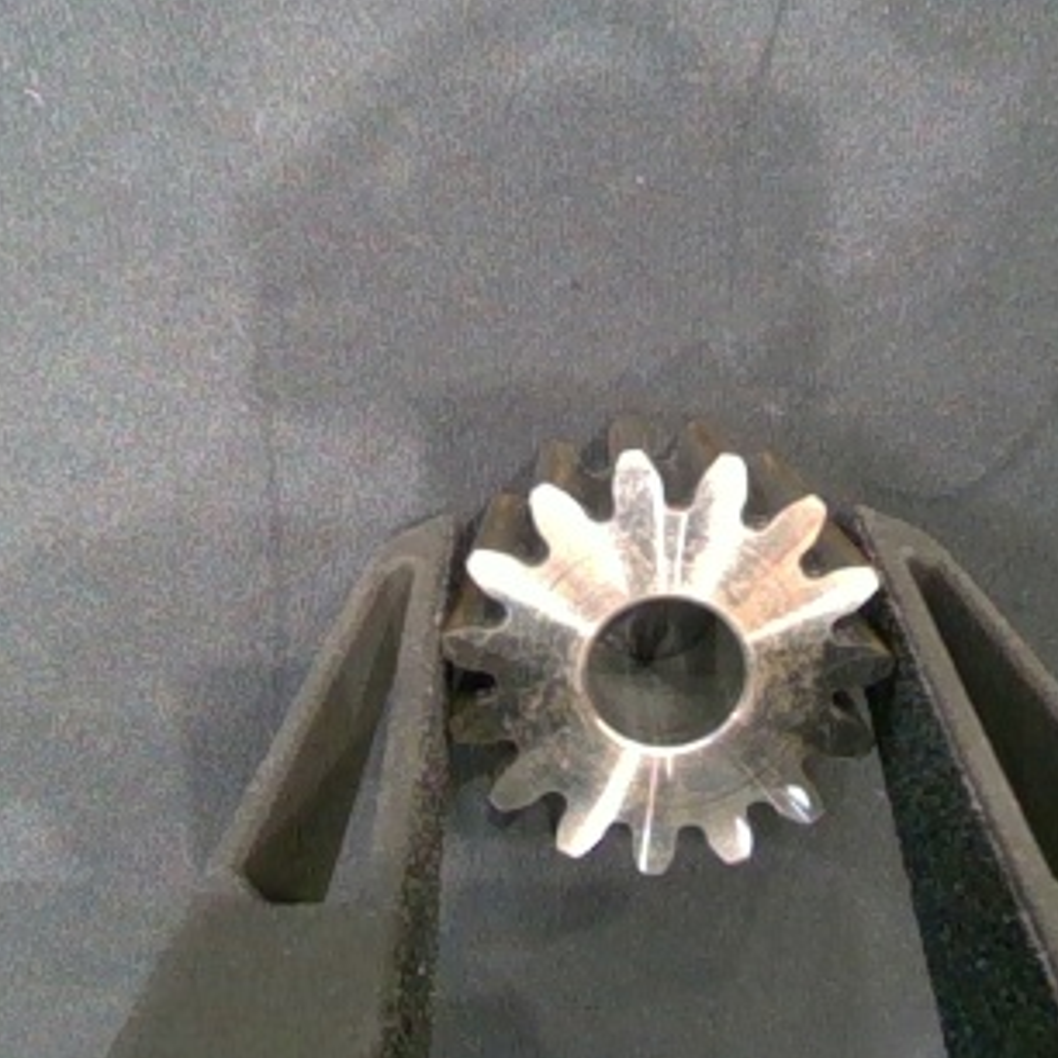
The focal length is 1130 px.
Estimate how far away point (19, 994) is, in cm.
14.7
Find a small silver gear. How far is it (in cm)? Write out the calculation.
Pixel: (651, 696)
Opposite edges: (497, 617), (830, 697)
Size in the image = √((830 − 497)² + (697 − 617)²) = 342 px
Real size ≈ 3.2 cm
Distance from the camera = focal length × real size / size in the image = 1130 × 3.2 / 342 = 10.6 cm
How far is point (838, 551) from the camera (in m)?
0.107
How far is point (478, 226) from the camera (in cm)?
11.5
